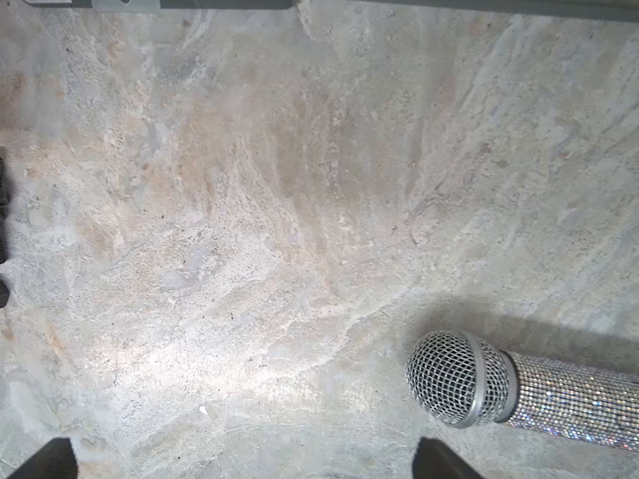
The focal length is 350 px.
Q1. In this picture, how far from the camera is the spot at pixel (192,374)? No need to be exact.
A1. roughly 9 inches

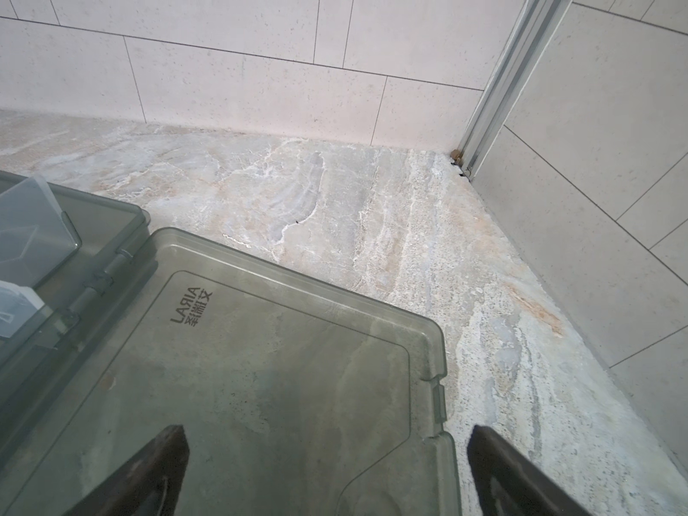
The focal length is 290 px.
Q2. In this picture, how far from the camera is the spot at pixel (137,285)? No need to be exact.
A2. roughly 7 inches

